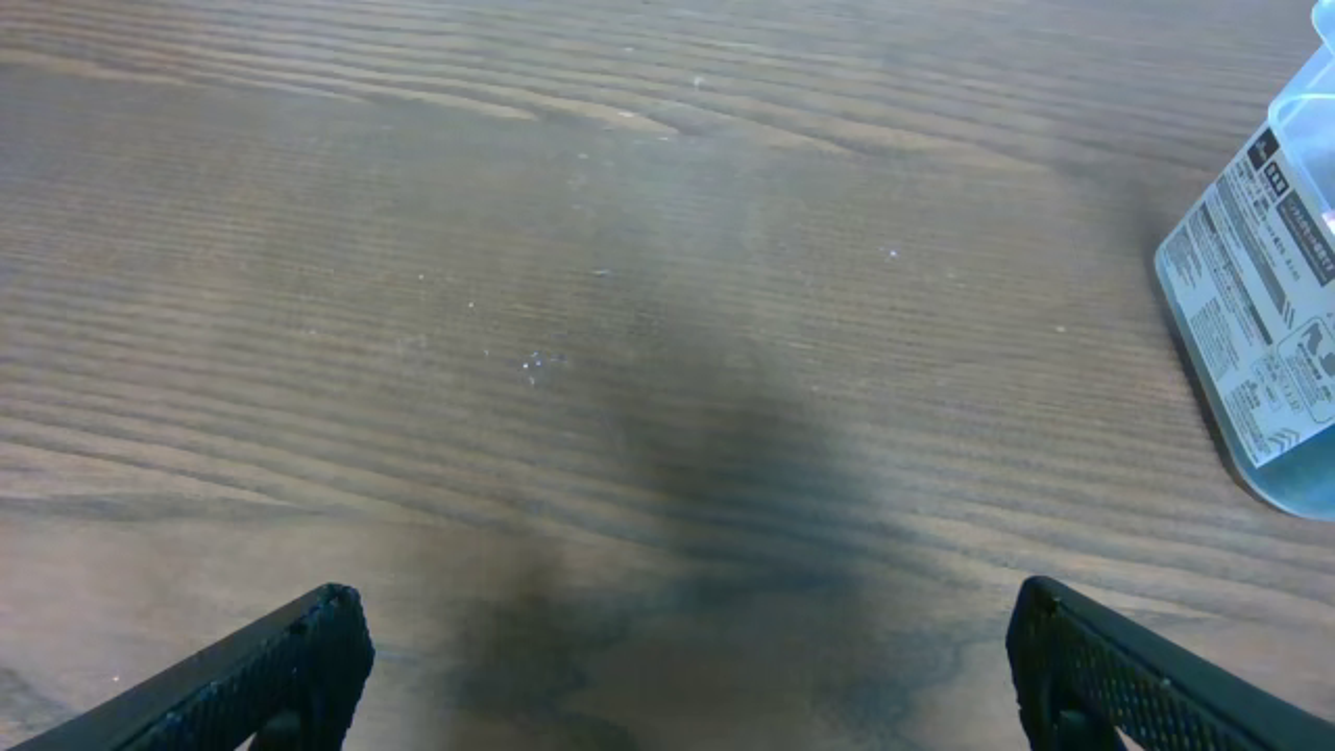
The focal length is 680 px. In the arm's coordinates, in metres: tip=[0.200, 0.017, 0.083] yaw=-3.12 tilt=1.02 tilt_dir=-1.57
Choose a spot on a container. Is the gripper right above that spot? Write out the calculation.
Container: at (1244, 259)
Going straight down, the gripper lands at: (652, 703)
Gap right in the image ≈ 0.181 m
Gap up in the image ≈ 0.122 m
Image right, in the arm's axes = (cos(yaw), sin(yaw)) = (cos(-3.12), sin(-3.12)) = (-1.000, -0.022)
Image up, in the arm's axes = (-sin(yaw), cos(yaw)) = (0.022, -1.000)
Move = gap right * image right + gap up * image up = 0.181 * (-1.000, -0.022) + 0.122 * (0.022, -1.000) = (-0.178, -0.126) m
New position = tip + move = (0.200, 0.017) + (-0.178, -0.126) = (0.022, -0.109) m
Length of the move = sqrt((-0.178)^2 + (-0.126)^2) = 0.218 m
Lined up (within 0.02 m)? 0.218 >= 0.02, so no
